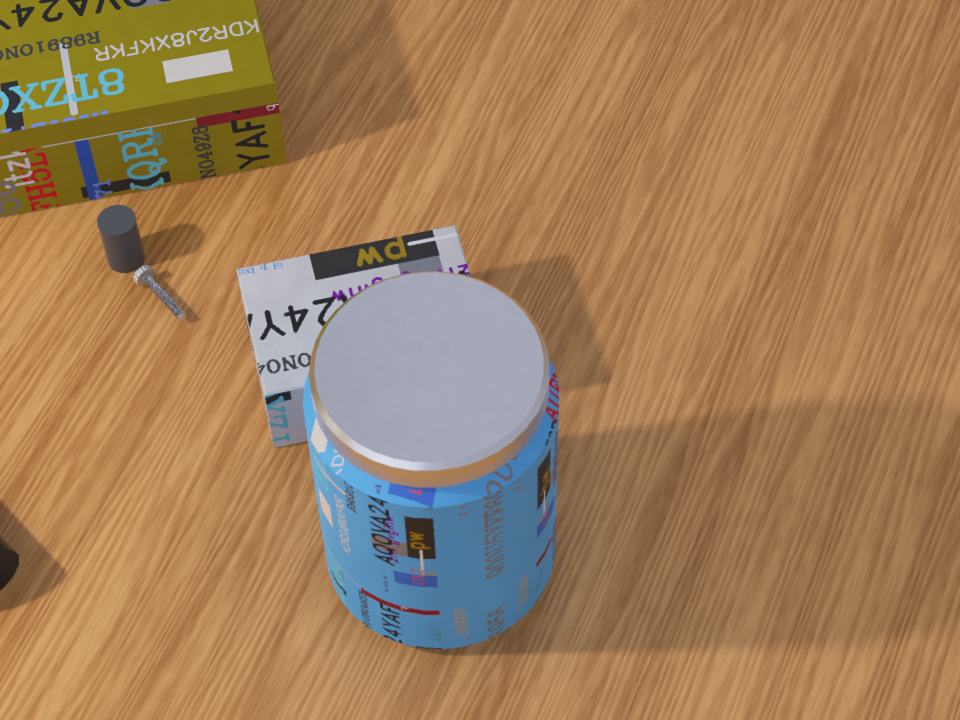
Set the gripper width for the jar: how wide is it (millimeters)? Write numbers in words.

eighty-six millimetres

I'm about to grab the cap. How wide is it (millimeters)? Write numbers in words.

sixteen millimetres

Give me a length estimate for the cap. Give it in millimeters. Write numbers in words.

thirty-one millimetres

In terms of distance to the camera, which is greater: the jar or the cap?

the cap

